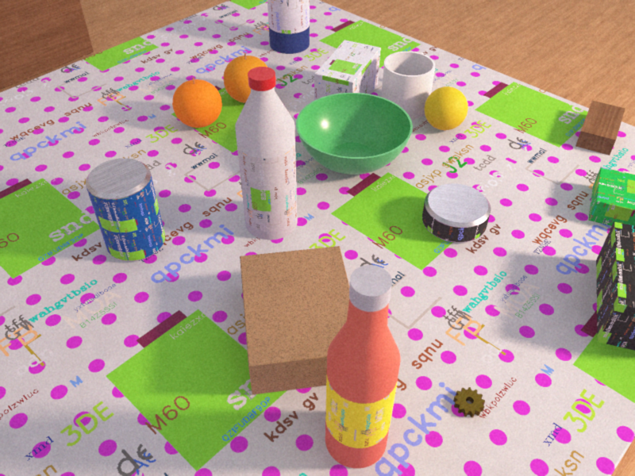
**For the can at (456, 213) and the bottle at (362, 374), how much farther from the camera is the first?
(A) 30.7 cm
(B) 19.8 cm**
(A) 30.7 cm

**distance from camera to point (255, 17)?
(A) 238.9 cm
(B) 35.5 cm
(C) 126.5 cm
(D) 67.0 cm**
(C) 126.5 cm

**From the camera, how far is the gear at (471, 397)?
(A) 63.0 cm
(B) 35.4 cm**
(A) 63.0 cm

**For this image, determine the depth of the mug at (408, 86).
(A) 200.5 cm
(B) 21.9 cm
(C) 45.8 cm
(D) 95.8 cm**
(D) 95.8 cm

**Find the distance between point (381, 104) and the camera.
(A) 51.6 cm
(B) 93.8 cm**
(B) 93.8 cm

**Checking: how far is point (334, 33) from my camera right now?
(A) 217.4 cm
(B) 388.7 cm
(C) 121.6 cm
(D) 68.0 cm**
(C) 121.6 cm

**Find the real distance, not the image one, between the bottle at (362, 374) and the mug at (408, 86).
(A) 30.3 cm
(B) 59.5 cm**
(B) 59.5 cm

